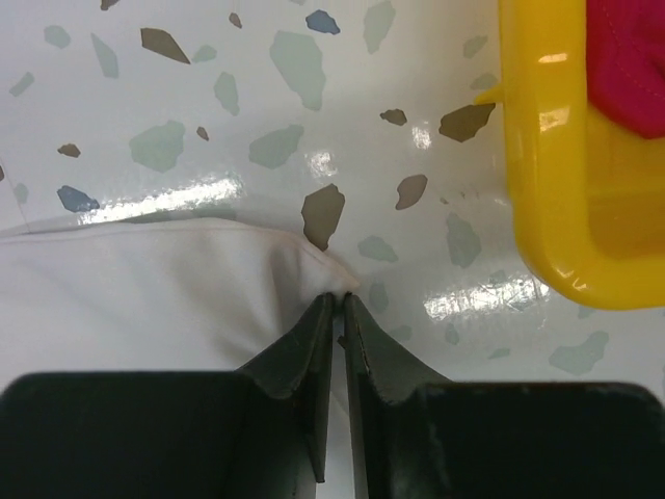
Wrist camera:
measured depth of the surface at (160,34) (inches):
5.3
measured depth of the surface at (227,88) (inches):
5.4
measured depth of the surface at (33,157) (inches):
5.8
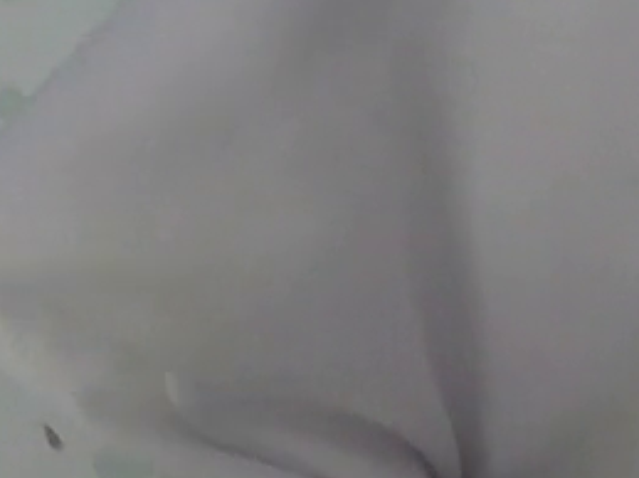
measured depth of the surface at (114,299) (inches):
6.8
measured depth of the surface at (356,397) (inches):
6.1
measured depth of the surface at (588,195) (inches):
5.4
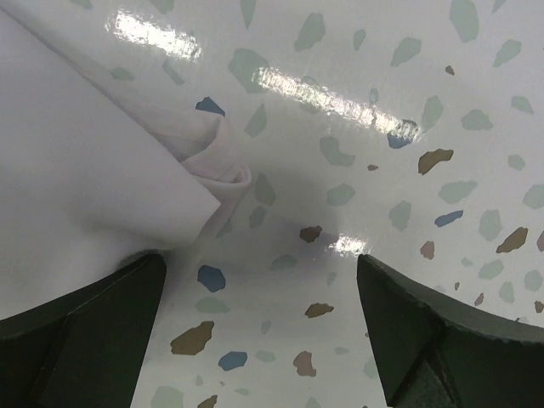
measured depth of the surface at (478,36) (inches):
5.8
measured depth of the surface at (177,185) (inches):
4.9
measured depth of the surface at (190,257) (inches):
6.1
